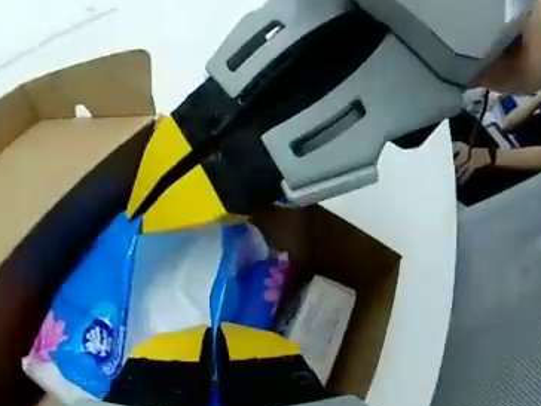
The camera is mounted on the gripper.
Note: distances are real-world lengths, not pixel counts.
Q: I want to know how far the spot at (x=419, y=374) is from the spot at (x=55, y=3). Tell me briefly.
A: I get 69.3 cm.
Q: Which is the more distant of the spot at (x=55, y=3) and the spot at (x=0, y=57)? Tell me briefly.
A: The spot at (x=55, y=3), by depth.
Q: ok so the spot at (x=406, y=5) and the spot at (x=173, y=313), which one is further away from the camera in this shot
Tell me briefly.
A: That would be the spot at (x=173, y=313).
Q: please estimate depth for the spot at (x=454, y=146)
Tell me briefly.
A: I'd say 82.8 cm.
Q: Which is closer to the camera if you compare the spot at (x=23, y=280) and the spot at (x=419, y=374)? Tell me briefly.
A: the spot at (x=23, y=280)
